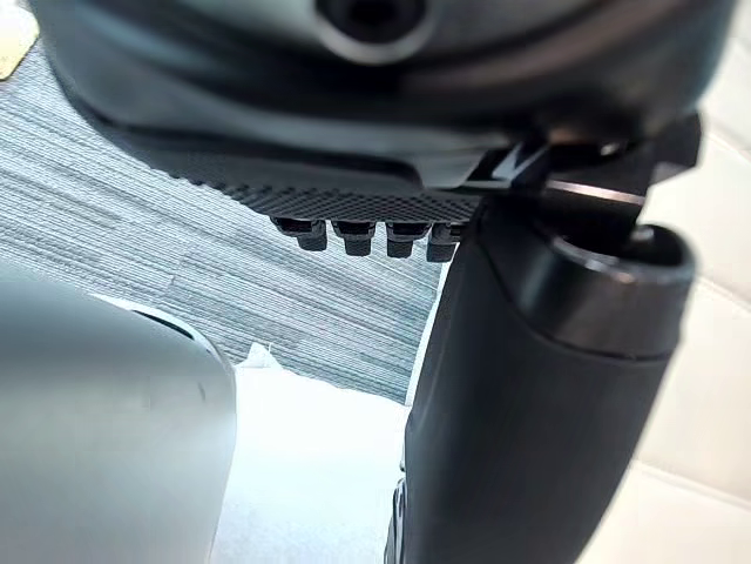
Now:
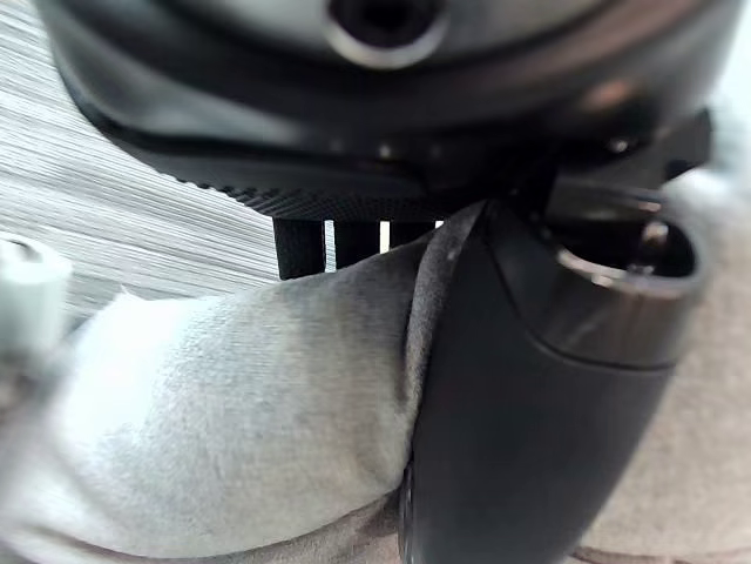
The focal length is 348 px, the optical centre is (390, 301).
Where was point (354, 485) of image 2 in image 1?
out of view
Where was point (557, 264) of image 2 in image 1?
on the gripper
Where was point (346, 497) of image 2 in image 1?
out of view
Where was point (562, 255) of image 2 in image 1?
on the gripper
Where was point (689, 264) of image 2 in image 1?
on the gripper
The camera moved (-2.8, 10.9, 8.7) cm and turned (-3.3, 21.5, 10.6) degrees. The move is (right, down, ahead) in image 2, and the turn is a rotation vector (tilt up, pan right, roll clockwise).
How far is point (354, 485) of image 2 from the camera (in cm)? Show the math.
Same point in image 1: out of view, so can't triangulate
Depth ≈ 7.0 cm
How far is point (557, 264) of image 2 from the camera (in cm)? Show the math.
Same point in image 1: it moves with the camera, so can't triangulate
Depth ≈ 4.4 cm
